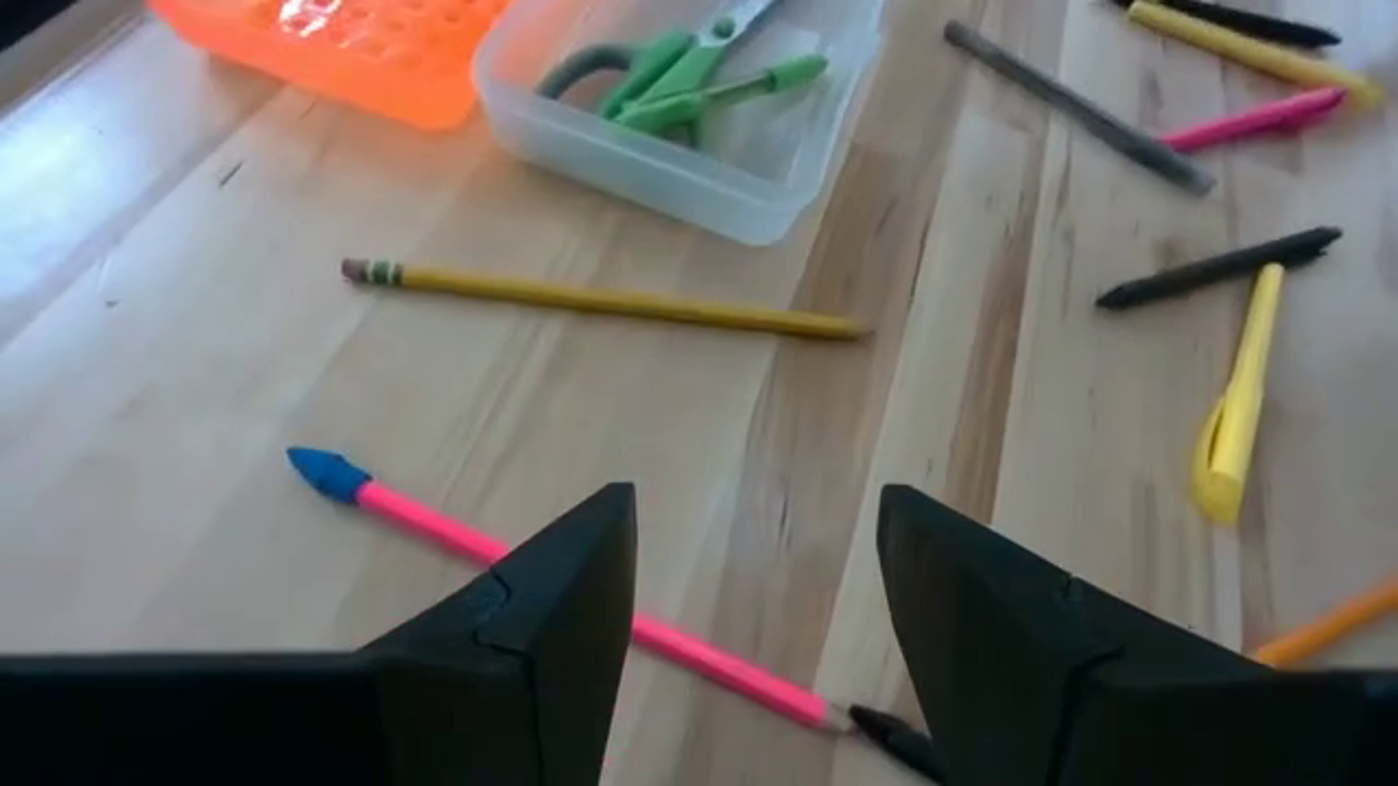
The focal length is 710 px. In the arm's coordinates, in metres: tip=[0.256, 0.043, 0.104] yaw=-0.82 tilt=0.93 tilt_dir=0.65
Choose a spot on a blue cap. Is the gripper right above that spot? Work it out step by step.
Blue cap: at (330, 474)
Spot straight below the gripper: (692, 671)
Offset right in the image ≈ -0.106 m
Offset up in the image ≈ 0.049 m
Image right, in the arm's axes = (cos(yaw), sin(yaw)) = (cos(-0.82), sin(-0.82)) = (0.682, -0.731)
Image up, in the arm's axes = (-sin(yaw), cos(yaw)) = (0.731, 0.682)
Move = offset right × image right + offset up × image up = -0.106 × (0.682, -0.731) + 0.049 × (0.731, 0.682) = (-0.036, 0.111) m
Goal = tip + move = (0.256, 0.043) + (-0.036, 0.111) = (0.220, 0.154) m
Length of the move = √((-0.036)² + 0.111²) = 0.117 m
Lined up (within 0.02 m)? 0.117 ≥ 0.02, so no
